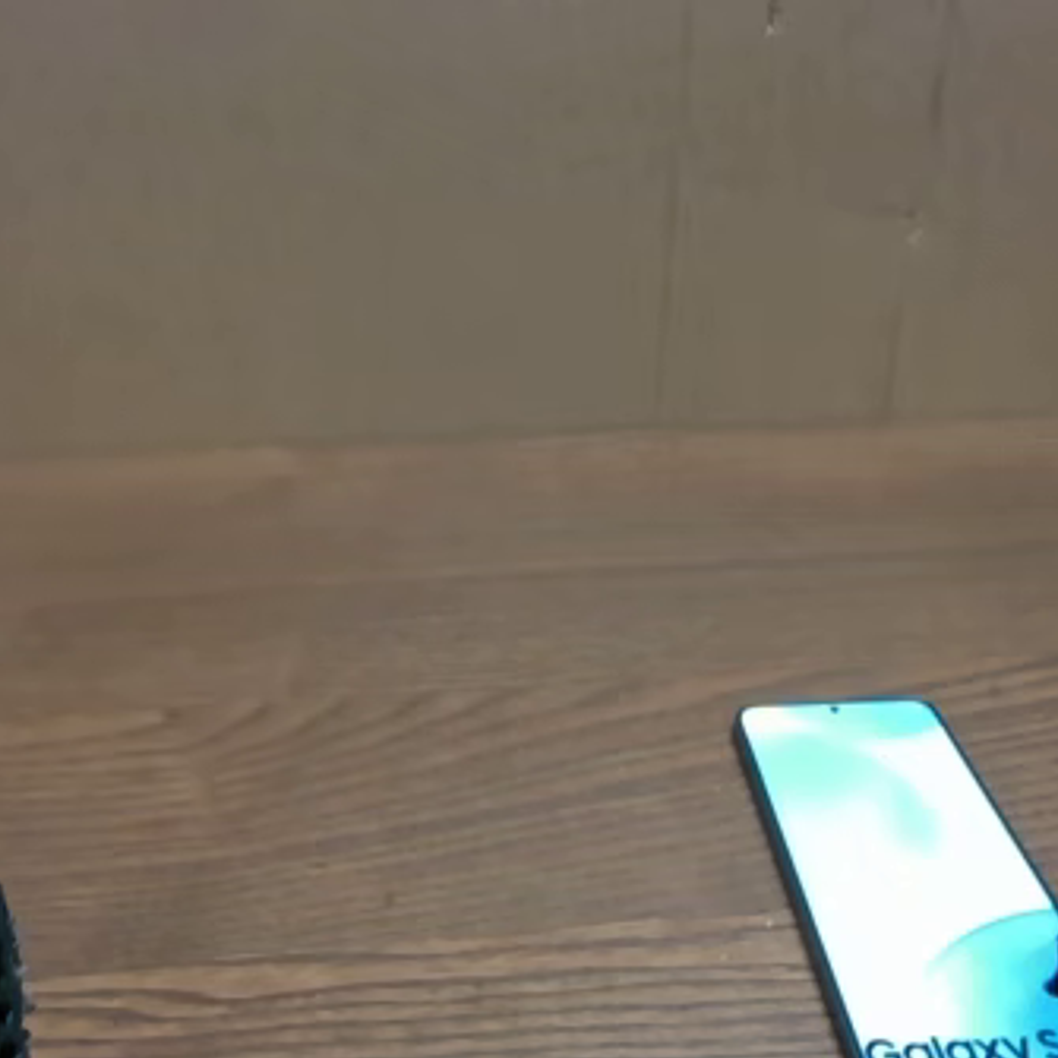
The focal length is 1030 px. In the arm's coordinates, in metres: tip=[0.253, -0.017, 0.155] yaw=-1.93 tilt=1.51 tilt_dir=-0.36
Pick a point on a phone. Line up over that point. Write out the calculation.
Phone: pixel (920, 898)
Spot straight below the gripper: below the picture
Error right in the picture ~ 0.121 m
Error up in the picture ~ 0.150 m
Picture right, in the arm's axes = (cos(yaw), sin(yaw)) = (cos(-1.93), sin(-1.93)) = (-0.352, -0.936)
Picture up, in the arm's axes = (-sin(yaw), cos(yaw)) = (0.936, -0.352)
Move = error right * picture right + error up * picture up = 0.121 * (-0.352, -0.936) + 0.150 * (0.936, -0.352) = (0.098, -0.166) m
New position = tip + move = (0.253, -0.017) + (0.098, -0.166) = (0.351, -0.183) m
Distance to move = sqrt(0.098**2 + (-0.166)**2) = 0.193 m
Lined up before moving (within 0.02 m)? 0.193 >= 0.02, so no
